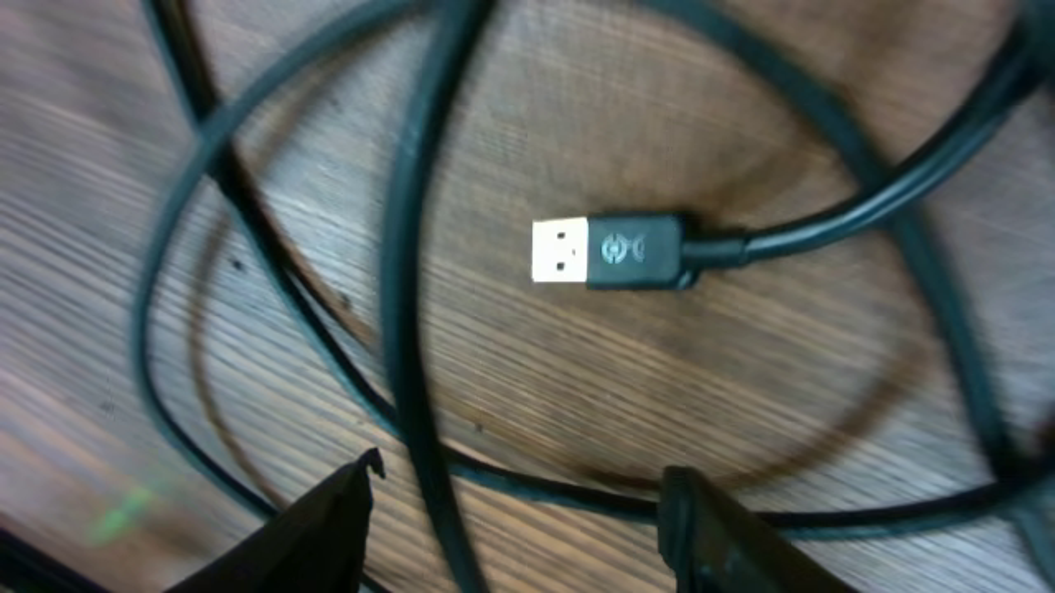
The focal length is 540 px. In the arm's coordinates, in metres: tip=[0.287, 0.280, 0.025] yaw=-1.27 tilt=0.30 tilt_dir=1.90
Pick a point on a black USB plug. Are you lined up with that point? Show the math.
Black USB plug: pixel (614, 252)
Where the gripper would land: (568, 380)
Offset right in the picture ≈ 0.009 m
Offset up in the picture ≈ 0.037 m
Picture right, in the arm's axes = (cos(yaw), sin(yaw)) = (cos(-1.27), sin(-1.27)) = (0.296, -0.955)
Picture up, in the arm's axes = (-sin(yaw), cos(yaw)) = (0.955, 0.296)
Move = offset right × picture right + offset up × picture up = 0.009 × (0.296, -0.955) + 0.037 × (0.955, 0.296) = (0.038, 0.002) m
Goal = tip + move = (0.287, 0.280) + (0.038, 0.002) = (0.325, 0.282) m
Distance to move = √(0.038² + 0.002²) = 0.038 m
Lined up (within 0.02 m)? 0.038 ≥ 0.02, so no
